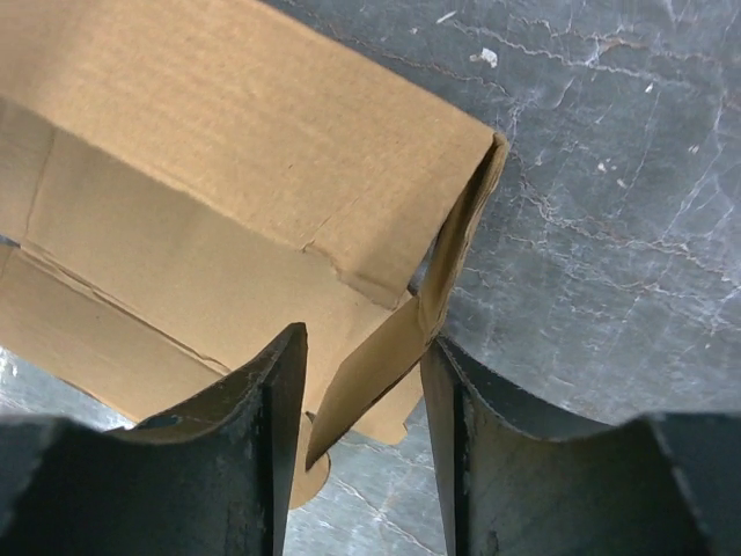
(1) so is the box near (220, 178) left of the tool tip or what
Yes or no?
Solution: yes
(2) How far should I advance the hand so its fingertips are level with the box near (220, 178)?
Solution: Still 0.007 m.
